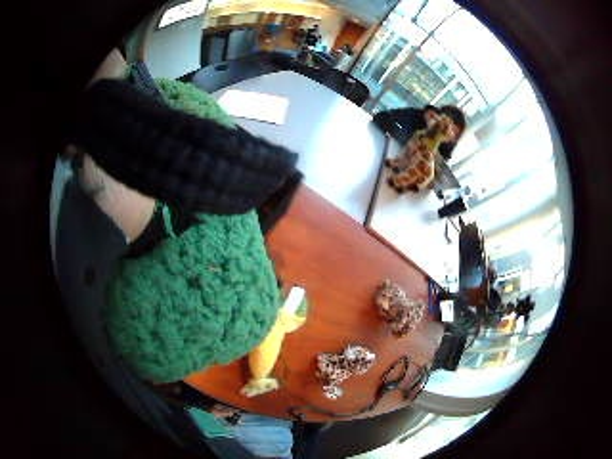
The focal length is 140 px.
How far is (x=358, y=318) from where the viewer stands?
0.332 metres

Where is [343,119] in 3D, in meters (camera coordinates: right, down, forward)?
(0.158, -0.492, 0.596)

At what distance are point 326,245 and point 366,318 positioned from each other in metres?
0.240

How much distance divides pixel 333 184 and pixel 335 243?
0.189 metres

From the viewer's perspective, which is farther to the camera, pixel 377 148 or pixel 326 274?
pixel 377 148

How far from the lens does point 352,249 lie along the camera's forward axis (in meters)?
0.398

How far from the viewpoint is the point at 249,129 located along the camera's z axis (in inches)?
15.96

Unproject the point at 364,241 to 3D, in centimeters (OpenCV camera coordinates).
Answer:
(16.3, 6.3, 42.2)

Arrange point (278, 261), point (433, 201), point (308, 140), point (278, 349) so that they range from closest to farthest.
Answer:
1. point (278, 349)
2. point (278, 261)
3. point (308, 140)
4. point (433, 201)

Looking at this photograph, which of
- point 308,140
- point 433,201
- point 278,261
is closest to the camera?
point 278,261

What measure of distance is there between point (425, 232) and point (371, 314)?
445 mm

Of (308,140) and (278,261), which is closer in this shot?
(278,261)

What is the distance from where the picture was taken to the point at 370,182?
0.513 meters

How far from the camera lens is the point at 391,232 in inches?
17.85

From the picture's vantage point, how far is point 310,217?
38.6cm

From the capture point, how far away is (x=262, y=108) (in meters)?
0.451

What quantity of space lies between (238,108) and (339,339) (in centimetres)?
81.5

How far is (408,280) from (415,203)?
0.356 meters

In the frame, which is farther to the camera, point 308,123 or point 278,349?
point 308,123

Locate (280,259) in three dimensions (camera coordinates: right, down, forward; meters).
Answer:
(-0.070, 0.087, 0.321)

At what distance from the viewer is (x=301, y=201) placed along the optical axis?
39.1 centimetres

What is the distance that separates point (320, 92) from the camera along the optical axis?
24.76 inches

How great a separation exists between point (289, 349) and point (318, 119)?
0.775 m
